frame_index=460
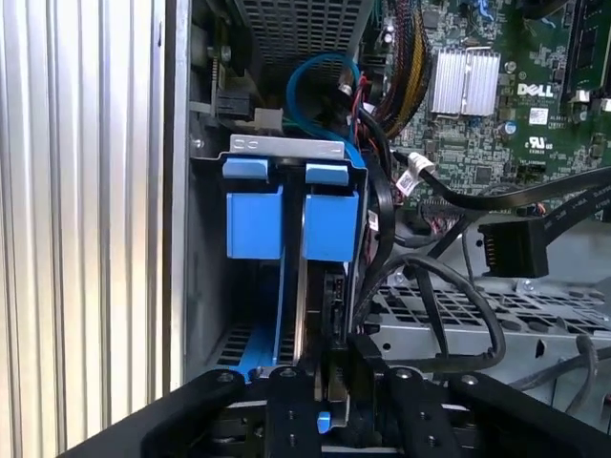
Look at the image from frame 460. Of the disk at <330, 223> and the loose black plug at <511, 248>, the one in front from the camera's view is the loose black plug.
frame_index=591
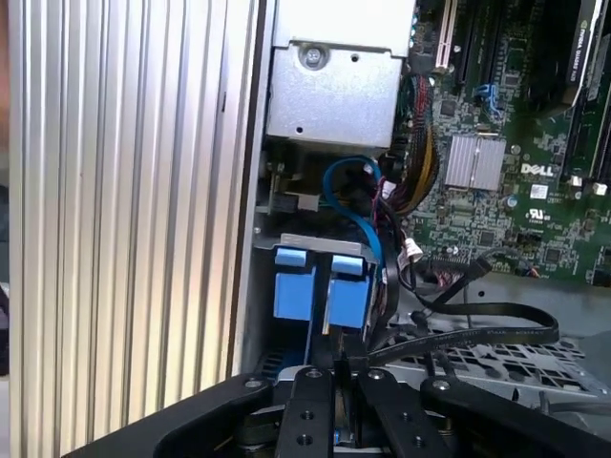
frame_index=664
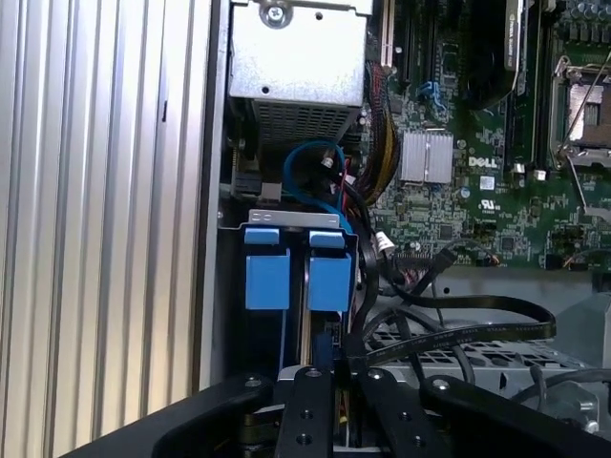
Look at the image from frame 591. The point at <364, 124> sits 0.185 m from the camera.
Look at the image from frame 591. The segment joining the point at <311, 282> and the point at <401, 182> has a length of 0.115 m.
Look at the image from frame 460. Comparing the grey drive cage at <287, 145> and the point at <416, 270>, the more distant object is the point at <416, 270>.
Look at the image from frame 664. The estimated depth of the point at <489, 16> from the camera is 0.280 m.
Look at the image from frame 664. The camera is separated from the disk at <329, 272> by 0.183 m.
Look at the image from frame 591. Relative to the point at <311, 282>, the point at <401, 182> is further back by 0.068 m.
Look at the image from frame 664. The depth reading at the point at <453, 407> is 0.098 m.
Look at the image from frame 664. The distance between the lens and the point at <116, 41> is 0.325 m.
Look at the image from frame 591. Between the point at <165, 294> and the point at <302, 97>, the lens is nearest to the point at <302, 97>.
